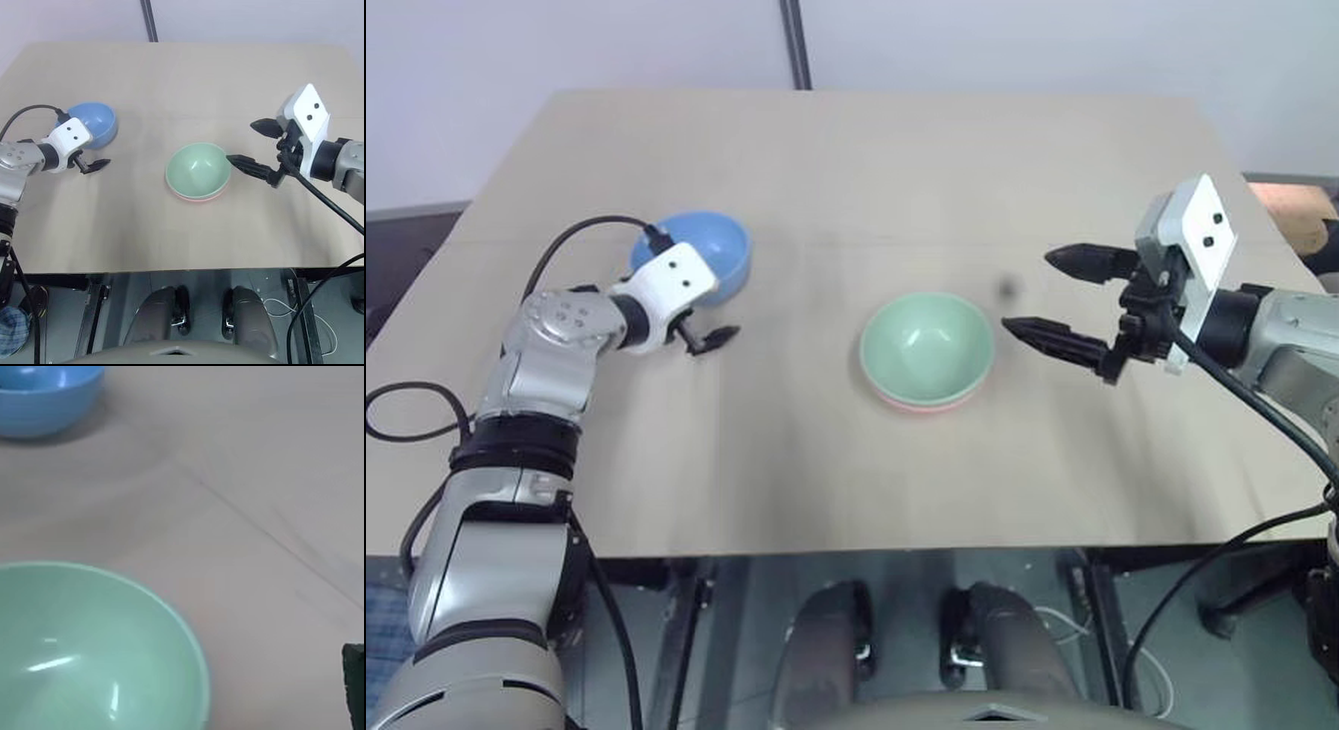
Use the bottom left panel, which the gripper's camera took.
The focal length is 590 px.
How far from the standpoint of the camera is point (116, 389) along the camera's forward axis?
503 mm

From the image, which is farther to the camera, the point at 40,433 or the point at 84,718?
the point at 40,433

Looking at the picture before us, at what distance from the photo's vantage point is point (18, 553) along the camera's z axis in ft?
1.129

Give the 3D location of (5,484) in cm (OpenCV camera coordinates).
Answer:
(-11.8, -4.3, 38.6)

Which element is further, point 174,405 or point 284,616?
point 174,405

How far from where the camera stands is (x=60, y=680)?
26.3cm

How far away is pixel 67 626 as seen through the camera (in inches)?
10.67

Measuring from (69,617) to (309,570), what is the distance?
168mm

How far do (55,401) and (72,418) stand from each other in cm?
2.4

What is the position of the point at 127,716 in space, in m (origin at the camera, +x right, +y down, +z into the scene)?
(-0.024, 0.075, 0.258)

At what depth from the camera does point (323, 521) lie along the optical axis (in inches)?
16.47

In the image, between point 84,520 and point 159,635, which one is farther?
point 84,520

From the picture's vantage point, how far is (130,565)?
350mm

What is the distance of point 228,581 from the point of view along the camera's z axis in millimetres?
354

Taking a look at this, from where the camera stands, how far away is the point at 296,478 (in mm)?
455

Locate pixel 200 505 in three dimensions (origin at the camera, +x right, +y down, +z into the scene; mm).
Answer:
(11, -28, 407)

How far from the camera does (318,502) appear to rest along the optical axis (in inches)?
17.15

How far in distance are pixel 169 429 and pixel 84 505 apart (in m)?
0.122

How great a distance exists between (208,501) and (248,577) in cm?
7.6

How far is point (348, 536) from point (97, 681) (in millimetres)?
217

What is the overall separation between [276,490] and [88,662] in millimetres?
222
